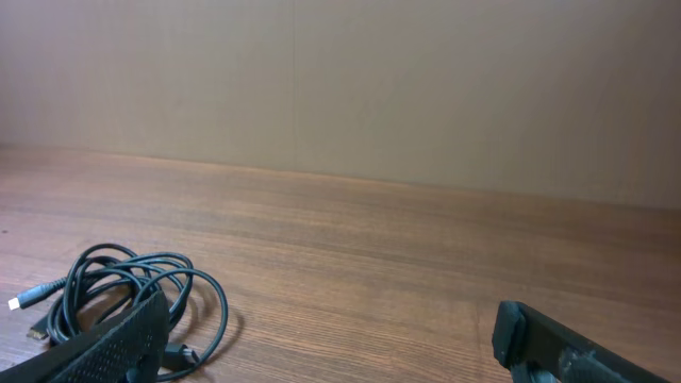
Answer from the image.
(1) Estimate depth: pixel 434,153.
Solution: 59.5 cm
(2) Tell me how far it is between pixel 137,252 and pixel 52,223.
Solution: 16.4 cm
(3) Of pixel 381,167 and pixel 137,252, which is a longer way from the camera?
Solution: pixel 381,167
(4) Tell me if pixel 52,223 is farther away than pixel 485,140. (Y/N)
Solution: N
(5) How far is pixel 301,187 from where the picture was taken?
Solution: 59.8 cm
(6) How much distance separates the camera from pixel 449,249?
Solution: 44.1 cm
